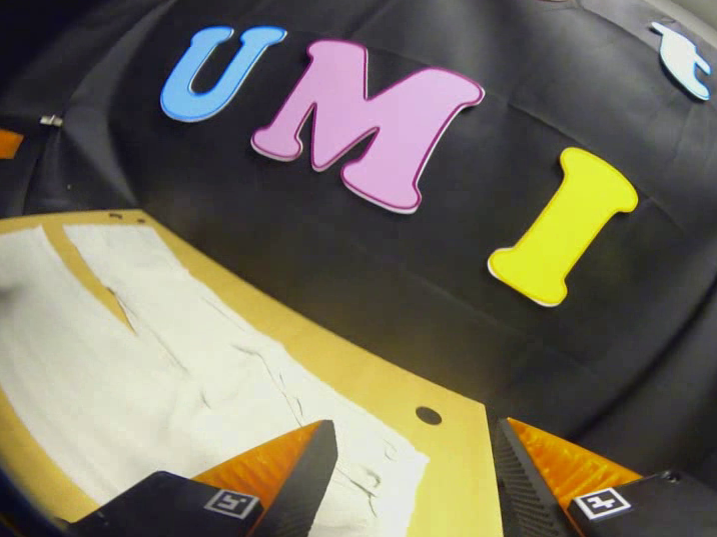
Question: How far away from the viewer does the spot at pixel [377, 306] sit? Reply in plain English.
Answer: From where the picture was taken, the spot at pixel [377, 306] is about 0.62 m away.

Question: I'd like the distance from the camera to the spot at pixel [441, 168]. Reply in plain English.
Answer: The spot at pixel [441, 168] lies at roughly 0.49 m from the camera.

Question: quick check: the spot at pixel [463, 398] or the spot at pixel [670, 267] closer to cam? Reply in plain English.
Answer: Between the spot at pixel [670, 267] and the spot at pixel [463, 398], the nearer to the camera turns out to be the spot at pixel [670, 267].

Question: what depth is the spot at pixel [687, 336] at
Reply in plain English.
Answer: The spot at pixel [687, 336] appears at a camera distance of 0.36 m.

